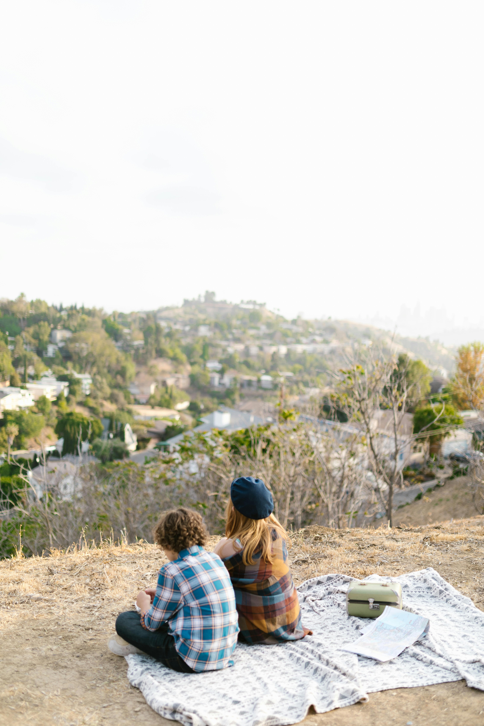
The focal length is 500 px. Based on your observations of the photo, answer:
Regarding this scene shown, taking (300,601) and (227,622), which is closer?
(227,622)

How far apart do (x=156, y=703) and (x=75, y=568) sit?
2.34 meters

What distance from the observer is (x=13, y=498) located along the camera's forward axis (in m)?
14.3

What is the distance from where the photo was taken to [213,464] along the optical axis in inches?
378

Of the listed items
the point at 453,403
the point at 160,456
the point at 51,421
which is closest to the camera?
the point at 160,456

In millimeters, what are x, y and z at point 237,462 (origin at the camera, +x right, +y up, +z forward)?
(-92, -1913, 9695)

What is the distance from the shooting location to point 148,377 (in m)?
59.8

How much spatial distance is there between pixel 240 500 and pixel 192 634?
0.65 m

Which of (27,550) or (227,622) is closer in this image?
(227,622)

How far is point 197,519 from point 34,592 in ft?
6.78

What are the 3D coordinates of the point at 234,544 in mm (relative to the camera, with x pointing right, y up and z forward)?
(-39, -949, 2635)

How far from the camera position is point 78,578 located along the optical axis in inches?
160

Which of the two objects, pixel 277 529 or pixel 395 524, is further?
pixel 395 524

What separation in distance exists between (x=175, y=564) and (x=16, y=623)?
1.53m

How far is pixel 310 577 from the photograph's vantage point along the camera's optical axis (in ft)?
13.4

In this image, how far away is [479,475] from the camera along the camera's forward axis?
1069 cm

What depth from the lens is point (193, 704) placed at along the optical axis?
7.11 ft

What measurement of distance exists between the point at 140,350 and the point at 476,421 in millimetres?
55852

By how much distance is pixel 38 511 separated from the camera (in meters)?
9.14

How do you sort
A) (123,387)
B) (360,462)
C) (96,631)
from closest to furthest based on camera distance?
(96,631) < (360,462) < (123,387)

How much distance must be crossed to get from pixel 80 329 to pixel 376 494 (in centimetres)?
5245

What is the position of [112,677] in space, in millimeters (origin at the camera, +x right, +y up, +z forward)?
(-656, -1595, 2561)

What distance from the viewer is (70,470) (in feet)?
45.1
